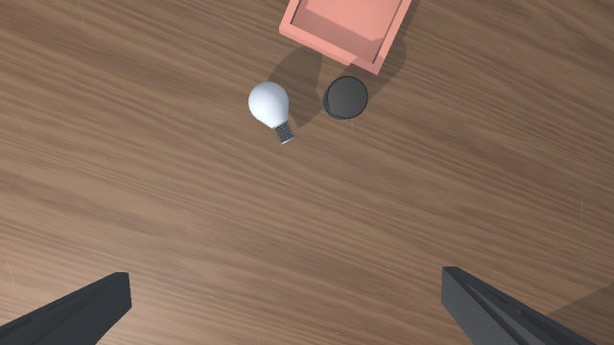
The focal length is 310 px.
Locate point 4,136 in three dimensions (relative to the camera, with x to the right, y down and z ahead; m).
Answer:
(-0.281, -0.033, 0.285)

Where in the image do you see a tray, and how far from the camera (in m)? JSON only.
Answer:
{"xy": [346, 29], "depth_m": 0.281}

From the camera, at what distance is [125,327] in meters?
0.316

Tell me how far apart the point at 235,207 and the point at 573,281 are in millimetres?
369

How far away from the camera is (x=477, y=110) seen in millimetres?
300

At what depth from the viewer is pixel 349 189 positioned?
1.003ft

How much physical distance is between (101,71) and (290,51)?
0.571 feet

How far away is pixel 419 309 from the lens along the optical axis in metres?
0.328

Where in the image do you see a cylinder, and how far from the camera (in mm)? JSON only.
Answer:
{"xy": [345, 98], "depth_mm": 261}

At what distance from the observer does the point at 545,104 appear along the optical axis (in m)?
0.302

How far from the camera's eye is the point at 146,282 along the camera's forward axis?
0.310 m

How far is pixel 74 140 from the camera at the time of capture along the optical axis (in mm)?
288

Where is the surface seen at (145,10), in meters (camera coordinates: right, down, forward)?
(-0.145, -0.146, 0.274)

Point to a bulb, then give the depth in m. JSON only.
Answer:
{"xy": [271, 108], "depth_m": 0.258}

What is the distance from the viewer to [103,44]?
10.90 inches

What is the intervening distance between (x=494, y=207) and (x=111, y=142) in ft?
1.260

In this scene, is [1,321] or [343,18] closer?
[343,18]

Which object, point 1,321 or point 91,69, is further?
point 1,321

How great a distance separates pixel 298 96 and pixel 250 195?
0.107 m
